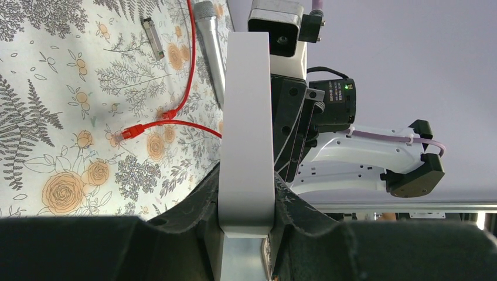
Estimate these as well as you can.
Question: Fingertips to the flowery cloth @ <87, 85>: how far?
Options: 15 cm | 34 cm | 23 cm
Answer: 23 cm

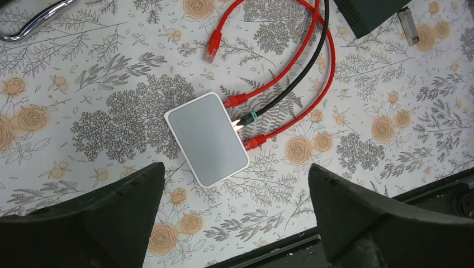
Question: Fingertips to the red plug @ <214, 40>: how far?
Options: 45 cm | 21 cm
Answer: 21 cm

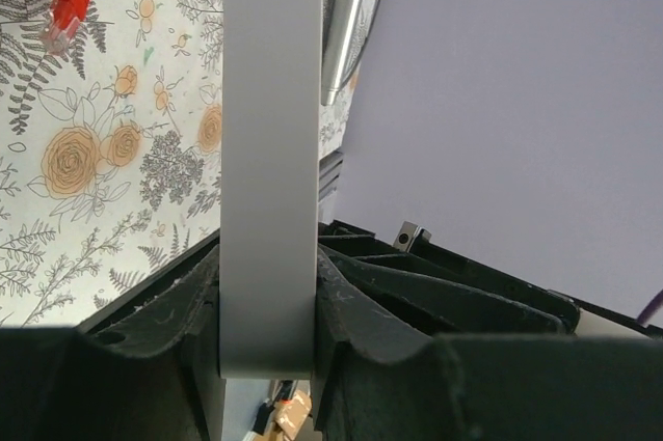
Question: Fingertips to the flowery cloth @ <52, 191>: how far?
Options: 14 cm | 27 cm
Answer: 14 cm

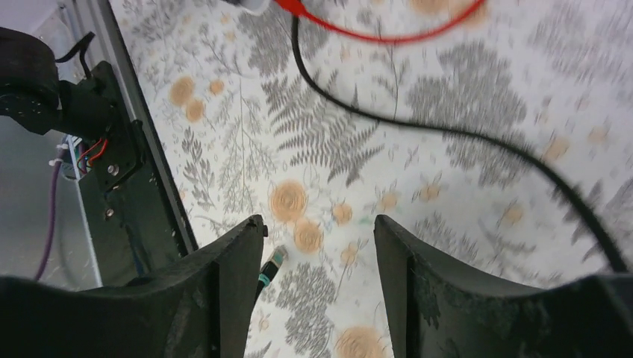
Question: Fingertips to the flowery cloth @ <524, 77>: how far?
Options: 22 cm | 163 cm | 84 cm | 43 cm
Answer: 22 cm

